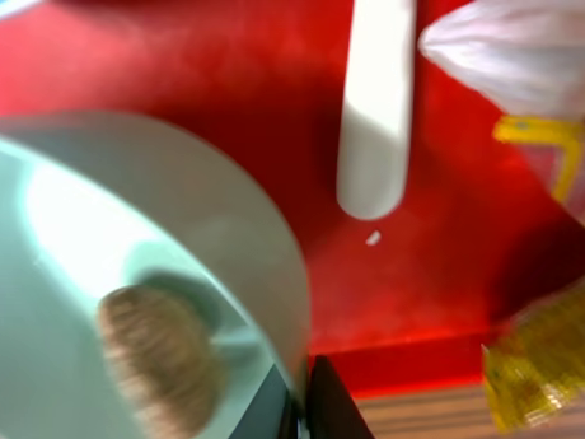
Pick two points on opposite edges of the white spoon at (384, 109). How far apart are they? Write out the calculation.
True span ≈ 2.0 cm
Endpoints: (342, 106), (411, 112)
Span in the image = √((411 − 342)² + (112 − 106)²) = 69 px
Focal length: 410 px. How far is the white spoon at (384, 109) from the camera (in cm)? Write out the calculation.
Distance = focal length × true span / span in the image = 410 × 2.0 / 69 = 11.9 cm
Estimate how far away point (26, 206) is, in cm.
11.6
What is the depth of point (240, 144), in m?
0.130
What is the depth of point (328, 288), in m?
0.158
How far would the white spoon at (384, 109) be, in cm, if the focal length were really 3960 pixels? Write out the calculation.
Distance = focal length × true span / span in the image = 3960 × 2.0 / 69 = 114.8 cm
